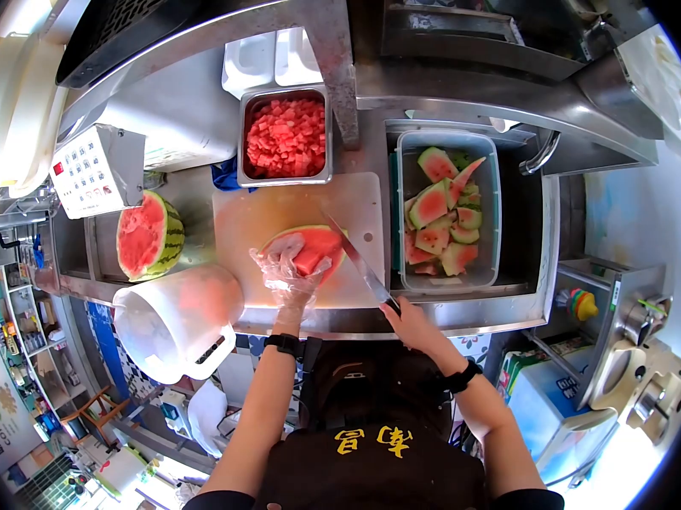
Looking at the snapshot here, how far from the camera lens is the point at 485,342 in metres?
1.399

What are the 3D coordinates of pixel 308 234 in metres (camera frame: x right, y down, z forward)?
(-0.060, -0.039, 0.489)

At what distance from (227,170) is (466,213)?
0.596 meters

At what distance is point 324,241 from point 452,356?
0.980 ft

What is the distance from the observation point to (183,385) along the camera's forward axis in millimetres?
1584

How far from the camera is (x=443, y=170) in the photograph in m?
0.630

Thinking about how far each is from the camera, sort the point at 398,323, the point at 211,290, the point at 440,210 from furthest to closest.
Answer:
the point at 440,210, the point at 211,290, the point at 398,323

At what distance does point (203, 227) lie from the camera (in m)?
0.581

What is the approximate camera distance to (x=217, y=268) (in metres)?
0.552

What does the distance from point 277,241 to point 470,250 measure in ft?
1.659

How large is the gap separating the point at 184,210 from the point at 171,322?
15.11 inches

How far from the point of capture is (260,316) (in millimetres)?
605

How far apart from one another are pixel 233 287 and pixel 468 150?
695 mm

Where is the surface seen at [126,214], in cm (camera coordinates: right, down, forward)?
(-50.7, -9.1, 46.3)

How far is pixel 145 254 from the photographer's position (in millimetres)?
431

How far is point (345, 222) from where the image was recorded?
1.753 ft

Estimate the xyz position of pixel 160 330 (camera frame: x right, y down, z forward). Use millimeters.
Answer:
(-377, 164, 439)

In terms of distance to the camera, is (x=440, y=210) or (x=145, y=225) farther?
(x=440, y=210)

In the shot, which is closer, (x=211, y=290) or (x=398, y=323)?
(x=398, y=323)

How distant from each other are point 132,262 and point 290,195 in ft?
1.329

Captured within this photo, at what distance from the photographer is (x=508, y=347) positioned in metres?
1.346

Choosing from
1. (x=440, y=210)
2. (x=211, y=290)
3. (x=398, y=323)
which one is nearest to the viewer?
(x=398, y=323)

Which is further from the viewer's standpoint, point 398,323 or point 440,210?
point 440,210
